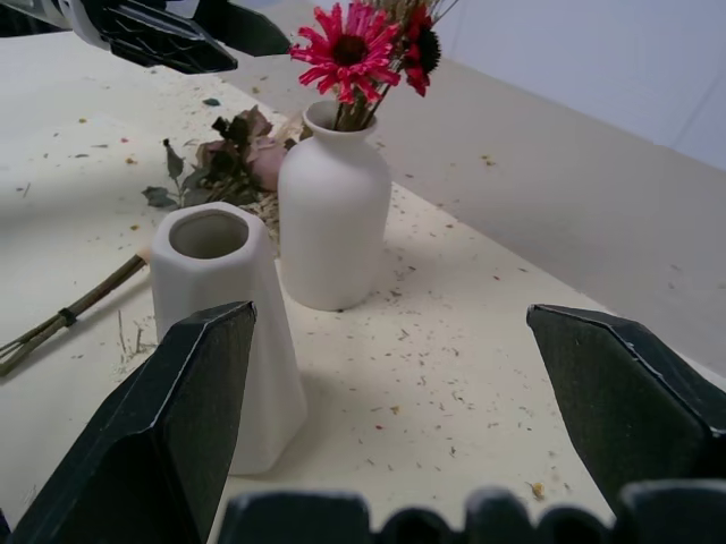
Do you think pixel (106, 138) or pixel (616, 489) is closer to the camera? Pixel (616, 489).
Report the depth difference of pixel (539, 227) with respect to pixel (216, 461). Approx. 38.3 centimeters.
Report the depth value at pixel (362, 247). Approx. 30.4 centimeters.
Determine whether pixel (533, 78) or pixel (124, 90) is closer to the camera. Pixel (124, 90).
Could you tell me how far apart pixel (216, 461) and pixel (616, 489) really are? Approx. 6.7 centimeters.
